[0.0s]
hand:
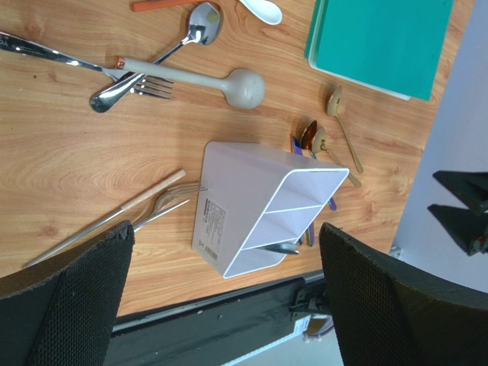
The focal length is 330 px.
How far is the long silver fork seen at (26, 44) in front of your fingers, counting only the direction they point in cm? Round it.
16
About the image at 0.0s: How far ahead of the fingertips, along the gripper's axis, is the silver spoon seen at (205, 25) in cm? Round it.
26
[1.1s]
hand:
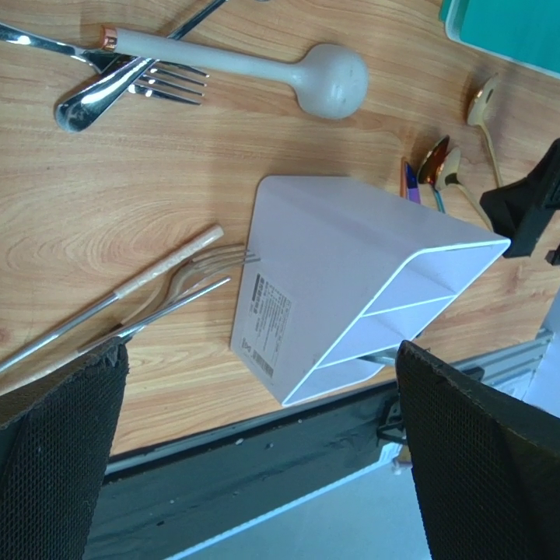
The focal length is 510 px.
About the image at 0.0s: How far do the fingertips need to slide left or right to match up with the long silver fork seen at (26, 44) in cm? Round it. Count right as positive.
-16
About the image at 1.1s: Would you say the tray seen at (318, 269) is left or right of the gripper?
right
